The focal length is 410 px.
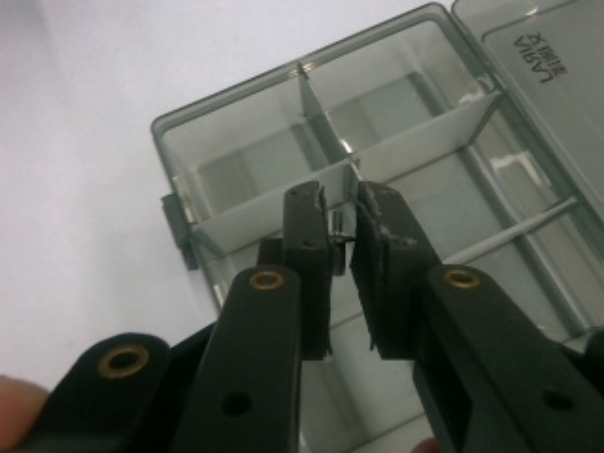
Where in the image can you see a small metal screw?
(336, 227)

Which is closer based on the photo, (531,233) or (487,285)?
(487,285)

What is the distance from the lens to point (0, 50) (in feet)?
0.772

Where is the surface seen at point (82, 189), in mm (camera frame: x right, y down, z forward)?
(-109, -18, 205)

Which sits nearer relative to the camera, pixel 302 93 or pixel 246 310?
pixel 246 310

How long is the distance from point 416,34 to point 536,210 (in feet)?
0.309

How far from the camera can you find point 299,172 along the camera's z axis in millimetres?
195

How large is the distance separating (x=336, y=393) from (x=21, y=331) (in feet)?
0.478

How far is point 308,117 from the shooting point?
0.642ft

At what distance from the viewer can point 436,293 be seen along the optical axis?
0.228 feet

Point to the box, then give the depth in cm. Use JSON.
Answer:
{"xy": [184, 150], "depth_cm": 18.7}

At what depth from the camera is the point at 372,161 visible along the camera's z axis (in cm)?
16.0

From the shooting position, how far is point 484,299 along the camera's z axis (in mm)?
68

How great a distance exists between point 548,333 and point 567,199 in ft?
0.197

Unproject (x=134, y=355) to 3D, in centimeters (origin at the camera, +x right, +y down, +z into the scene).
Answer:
(-2.5, 2.0, 6.2)

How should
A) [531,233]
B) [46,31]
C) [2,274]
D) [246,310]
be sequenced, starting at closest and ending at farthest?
[246,310] → [531,233] → [2,274] → [46,31]

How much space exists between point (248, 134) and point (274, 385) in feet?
0.530

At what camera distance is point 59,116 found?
0.219 meters

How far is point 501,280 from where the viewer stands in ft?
0.569
